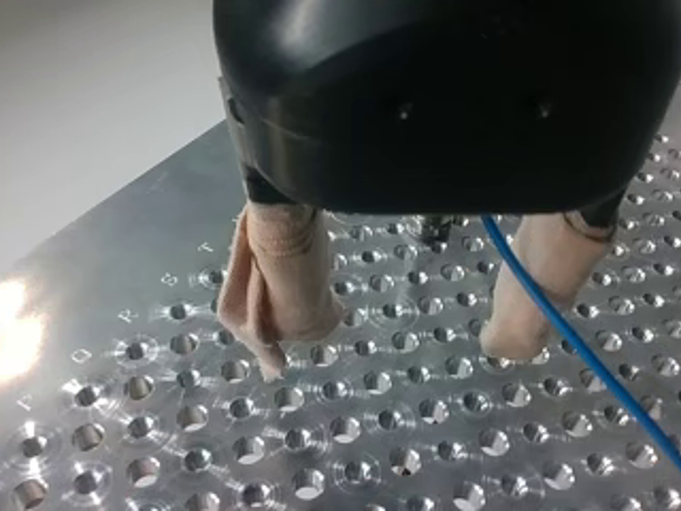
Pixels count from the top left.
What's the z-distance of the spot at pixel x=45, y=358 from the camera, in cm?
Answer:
Close to 20.6 centimeters.
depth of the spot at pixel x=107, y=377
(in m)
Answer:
Roughly 0.202 meters.
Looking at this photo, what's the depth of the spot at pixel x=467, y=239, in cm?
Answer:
That's 26.0 centimeters.
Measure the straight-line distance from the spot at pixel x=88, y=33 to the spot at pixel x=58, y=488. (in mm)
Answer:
I'd say 270 millimeters.
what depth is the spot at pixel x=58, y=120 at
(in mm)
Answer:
Maybe 302 millimeters.
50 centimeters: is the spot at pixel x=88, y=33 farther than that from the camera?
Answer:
no
